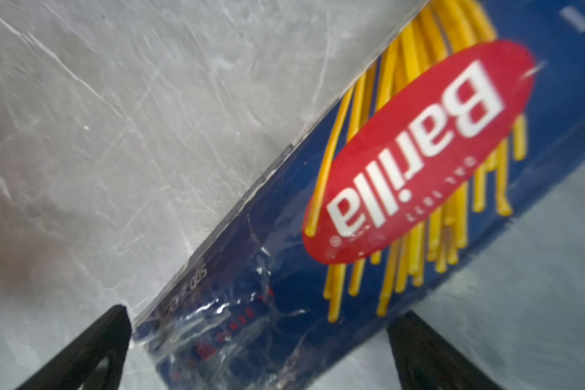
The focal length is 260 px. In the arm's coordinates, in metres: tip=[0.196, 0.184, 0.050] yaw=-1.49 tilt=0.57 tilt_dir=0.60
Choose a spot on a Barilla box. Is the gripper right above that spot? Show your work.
Barilla box: at (497, 91)
Where the gripper would land: (259, 317)
Gap right in the image ~ 0.073 m
Gap up in the image ~ 0.071 m
Image right, in the arm's axes = (cos(yaw), sin(yaw)) = (cos(-1.49), sin(-1.49)) = (0.081, -0.997)
Image up, in the arm's axes = (-sin(yaw), cos(yaw)) = (0.997, 0.081)
Move = gap right * image right + gap up * image up = 0.073 * (0.081, -0.997) + 0.071 * (0.997, 0.081) = (0.077, -0.067) m
Target = tip + move = (0.196, 0.184) + (0.077, -0.067) = (0.273, 0.117) m
Length of the move = sqrt(0.077**2 + (-0.067)**2) = 0.102 m
Lined up (within 0.02 m)? 0.102 >= 0.02, so no
